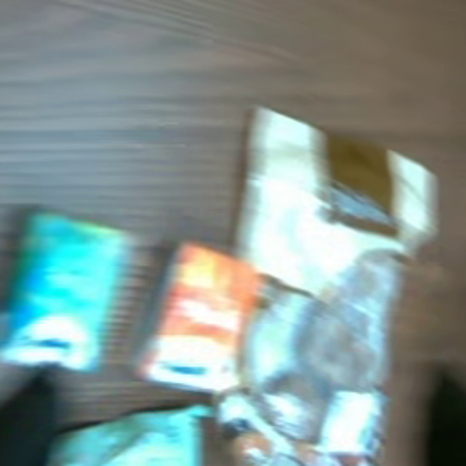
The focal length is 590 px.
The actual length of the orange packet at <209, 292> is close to 2.9 inches.
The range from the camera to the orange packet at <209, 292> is 12.6 inches.
